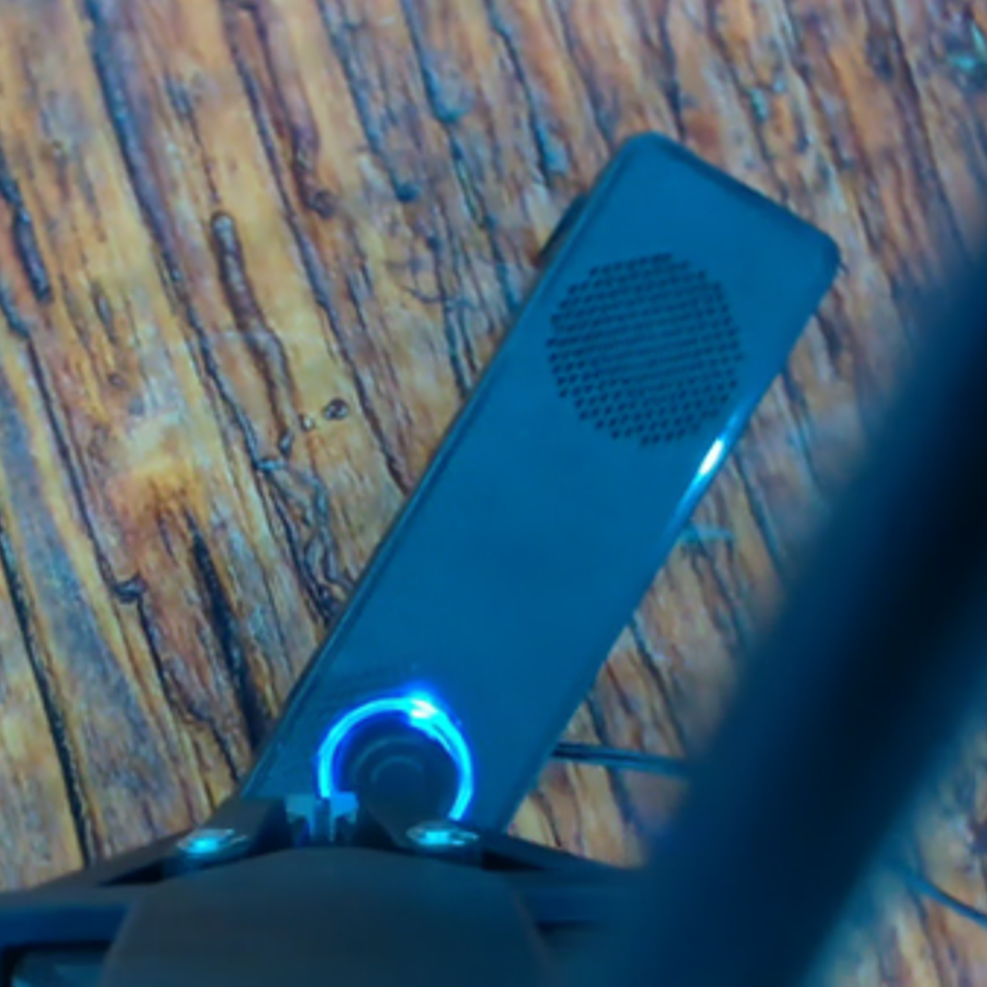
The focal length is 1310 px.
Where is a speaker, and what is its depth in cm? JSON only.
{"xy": [687, 273], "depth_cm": 30.6}
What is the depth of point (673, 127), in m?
0.36
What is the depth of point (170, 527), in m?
0.35
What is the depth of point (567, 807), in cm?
36.8
